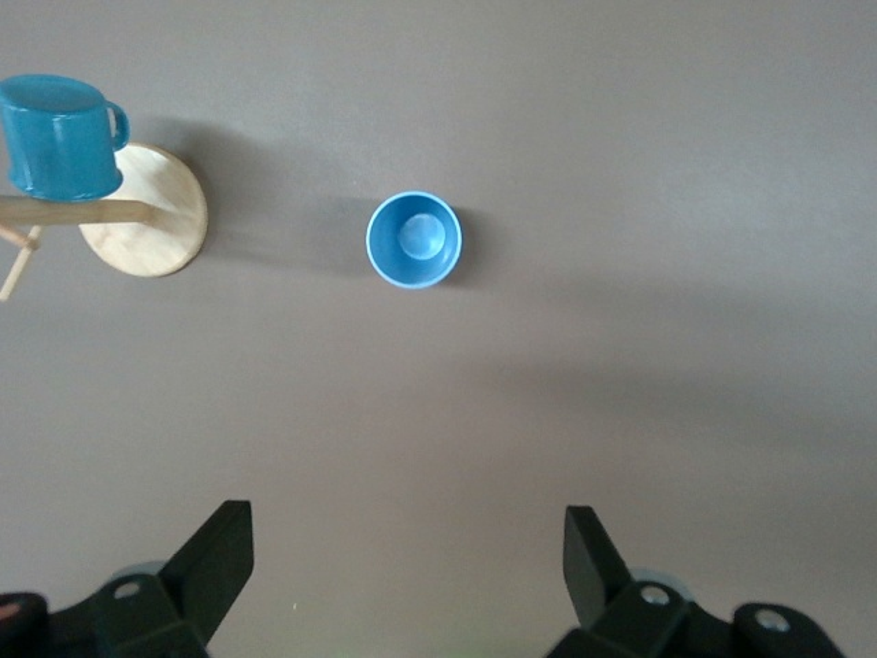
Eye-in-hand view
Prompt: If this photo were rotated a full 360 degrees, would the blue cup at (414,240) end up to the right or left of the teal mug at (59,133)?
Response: right

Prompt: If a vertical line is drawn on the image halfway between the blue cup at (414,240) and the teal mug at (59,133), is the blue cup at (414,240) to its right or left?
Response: right

